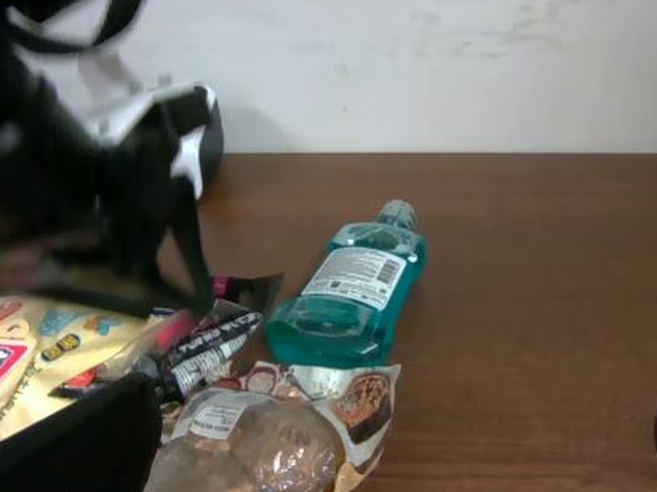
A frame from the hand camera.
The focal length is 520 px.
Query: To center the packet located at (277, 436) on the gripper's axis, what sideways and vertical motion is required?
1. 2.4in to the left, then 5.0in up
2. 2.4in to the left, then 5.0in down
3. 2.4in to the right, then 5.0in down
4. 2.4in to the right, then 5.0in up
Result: 2
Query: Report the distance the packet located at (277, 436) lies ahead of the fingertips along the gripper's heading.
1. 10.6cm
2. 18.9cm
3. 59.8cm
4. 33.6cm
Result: 1
